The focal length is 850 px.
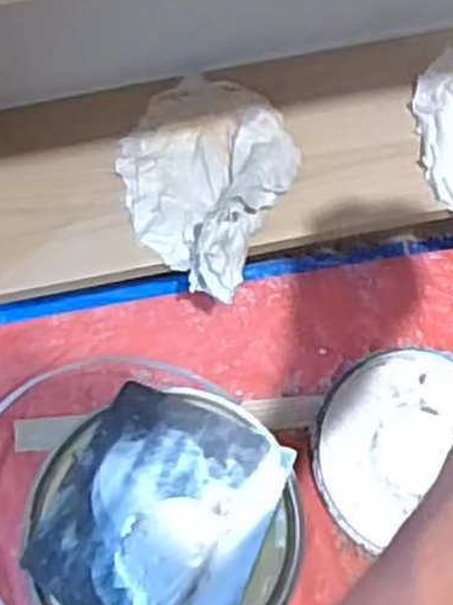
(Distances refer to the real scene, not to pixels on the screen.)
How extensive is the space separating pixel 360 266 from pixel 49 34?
1.063ft

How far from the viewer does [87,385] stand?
29.19 inches

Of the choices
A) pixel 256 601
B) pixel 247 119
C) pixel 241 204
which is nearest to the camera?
pixel 256 601

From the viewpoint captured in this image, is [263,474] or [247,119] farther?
[247,119]

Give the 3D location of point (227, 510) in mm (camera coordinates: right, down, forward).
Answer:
(1, 119, 506)

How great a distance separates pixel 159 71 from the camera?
0.69 meters

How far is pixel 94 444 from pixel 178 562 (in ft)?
0.27

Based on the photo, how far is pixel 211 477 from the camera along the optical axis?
513mm

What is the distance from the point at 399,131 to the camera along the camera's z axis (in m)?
0.68

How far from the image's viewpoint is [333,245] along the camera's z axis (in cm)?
74.8

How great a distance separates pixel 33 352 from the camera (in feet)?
2.40

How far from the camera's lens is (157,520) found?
1.646 feet

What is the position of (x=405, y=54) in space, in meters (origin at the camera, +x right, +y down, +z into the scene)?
(0.150, -0.207, 0.692)

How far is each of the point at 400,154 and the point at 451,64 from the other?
0.295 feet

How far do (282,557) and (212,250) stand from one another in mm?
216

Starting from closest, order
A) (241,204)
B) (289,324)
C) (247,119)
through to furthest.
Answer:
(241,204)
(247,119)
(289,324)

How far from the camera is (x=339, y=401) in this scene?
717mm

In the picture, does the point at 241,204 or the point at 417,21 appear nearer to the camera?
the point at 241,204

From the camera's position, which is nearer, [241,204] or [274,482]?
[274,482]

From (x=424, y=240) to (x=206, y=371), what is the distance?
22.8 cm

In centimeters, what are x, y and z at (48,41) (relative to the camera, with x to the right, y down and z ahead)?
(-14.1, -20.7, 66.5)

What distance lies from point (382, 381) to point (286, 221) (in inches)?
6.81

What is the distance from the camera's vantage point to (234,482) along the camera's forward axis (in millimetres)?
513
